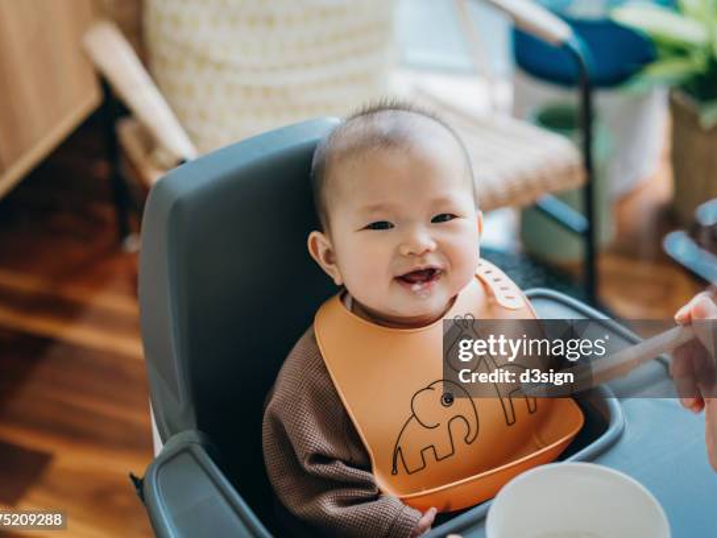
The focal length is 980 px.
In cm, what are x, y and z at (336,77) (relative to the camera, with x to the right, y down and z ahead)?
(-5, -44, 224)

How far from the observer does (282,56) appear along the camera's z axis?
87.1 inches

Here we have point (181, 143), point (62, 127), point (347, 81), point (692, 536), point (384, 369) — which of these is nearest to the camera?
point (692, 536)

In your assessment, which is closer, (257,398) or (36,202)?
(257,398)

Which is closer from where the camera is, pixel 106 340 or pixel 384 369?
pixel 384 369

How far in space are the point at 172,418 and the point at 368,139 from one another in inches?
15.5

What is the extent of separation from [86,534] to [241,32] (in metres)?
1.11

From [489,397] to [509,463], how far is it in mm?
75

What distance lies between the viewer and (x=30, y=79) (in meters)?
2.50

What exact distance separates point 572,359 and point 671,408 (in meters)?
0.12

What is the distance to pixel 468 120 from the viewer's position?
2204 millimetres

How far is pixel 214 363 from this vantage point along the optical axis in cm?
110

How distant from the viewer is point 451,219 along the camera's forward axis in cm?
104

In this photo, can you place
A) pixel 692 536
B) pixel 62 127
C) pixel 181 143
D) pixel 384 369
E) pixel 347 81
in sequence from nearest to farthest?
pixel 692 536
pixel 384 369
pixel 181 143
pixel 347 81
pixel 62 127

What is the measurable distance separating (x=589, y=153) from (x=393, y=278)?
115cm

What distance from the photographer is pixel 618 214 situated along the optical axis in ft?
8.66

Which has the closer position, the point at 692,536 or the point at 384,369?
the point at 692,536

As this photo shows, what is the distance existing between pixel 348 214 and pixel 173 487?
33 centimetres

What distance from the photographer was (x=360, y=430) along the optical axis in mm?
1039

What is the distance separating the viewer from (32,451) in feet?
6.59

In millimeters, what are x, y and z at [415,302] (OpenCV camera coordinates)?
(60, 35, 1033)

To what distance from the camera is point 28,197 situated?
2724 mm

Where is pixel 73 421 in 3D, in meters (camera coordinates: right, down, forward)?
(-0.60, 0.32, 2.09)
